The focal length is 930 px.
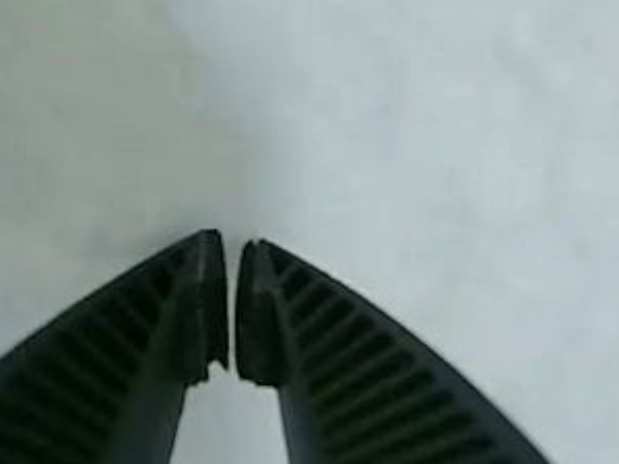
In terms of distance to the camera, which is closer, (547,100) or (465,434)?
(465,434)

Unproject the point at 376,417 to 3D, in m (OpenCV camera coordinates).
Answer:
(0.006, 0.018, 0.093)

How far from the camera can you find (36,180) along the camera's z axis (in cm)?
11.9

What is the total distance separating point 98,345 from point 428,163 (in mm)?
46

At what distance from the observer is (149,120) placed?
11.5cm

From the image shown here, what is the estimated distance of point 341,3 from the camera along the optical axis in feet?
0.352

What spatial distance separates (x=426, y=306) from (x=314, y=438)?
3.9 cm

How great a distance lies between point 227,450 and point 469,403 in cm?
5.4

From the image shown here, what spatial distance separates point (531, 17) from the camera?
0.108 m

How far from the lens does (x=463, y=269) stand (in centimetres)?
12.4

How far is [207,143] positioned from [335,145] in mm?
16

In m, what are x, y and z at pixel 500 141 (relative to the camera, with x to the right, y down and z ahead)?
(0.024, -0.011, 0.115)

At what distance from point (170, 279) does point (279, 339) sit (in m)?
0.017

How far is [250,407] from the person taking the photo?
135 mm

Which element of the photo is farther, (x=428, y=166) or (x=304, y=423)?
(x=428, y=166)

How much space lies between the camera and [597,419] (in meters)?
0.135

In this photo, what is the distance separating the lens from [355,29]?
4.29 inches

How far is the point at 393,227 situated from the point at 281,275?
0.017 m

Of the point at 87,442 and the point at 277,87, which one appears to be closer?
the point at 87,442

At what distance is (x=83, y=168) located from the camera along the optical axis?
11.8 centimetres

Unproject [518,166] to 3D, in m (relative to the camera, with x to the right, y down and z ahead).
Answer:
(0.026, -0.008, 0.117)
